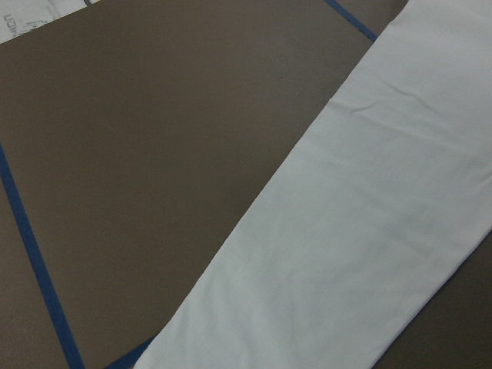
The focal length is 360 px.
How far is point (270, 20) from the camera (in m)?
0.417
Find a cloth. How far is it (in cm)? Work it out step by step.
Location: (373, 211)
Opposite edges: (283, 162), (442, 283)
Span in pixels = √((442 − 283)² + (283 − 162)²) = 200 px
Physical span ≈ 16.1 cm
Depth = focal length × physical span / span in pixels = 360 × 16.1 / 200 = 29.0 cm
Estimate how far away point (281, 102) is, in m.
0.361
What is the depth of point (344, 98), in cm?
35.9
